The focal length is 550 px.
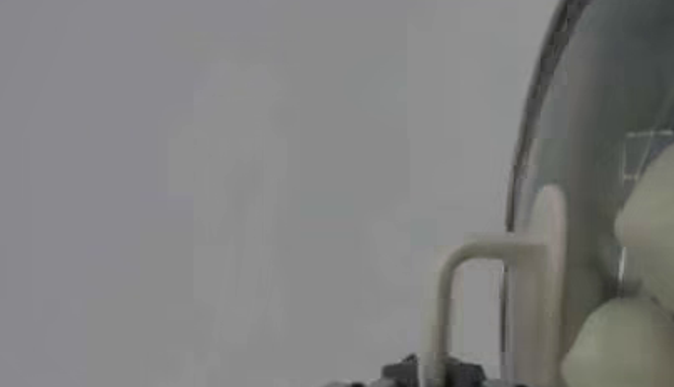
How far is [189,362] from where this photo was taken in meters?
0.510

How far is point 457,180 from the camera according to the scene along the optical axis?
49.4 cm

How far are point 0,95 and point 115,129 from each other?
0.326ft

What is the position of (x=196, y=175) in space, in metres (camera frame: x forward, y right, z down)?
(0.505, -0.122, -0.014)

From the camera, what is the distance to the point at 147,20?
505 mm

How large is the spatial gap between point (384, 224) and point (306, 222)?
0.235 feet

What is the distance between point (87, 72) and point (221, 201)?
15.6 cm

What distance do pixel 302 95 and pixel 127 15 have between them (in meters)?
0.162

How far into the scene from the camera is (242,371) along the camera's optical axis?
51.0 centimetres

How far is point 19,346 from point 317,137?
0.323 metres

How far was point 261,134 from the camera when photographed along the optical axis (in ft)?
1.641

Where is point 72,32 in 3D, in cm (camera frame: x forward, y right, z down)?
(50.9, -22.2, -13.5)

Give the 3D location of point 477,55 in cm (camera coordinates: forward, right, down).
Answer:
(48.7, 12.7, -12.2)

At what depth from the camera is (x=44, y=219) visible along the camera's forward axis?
0.514m

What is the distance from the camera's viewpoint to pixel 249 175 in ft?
1.646

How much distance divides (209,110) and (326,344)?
233mm

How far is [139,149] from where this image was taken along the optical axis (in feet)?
1.666

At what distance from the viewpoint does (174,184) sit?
0.507m
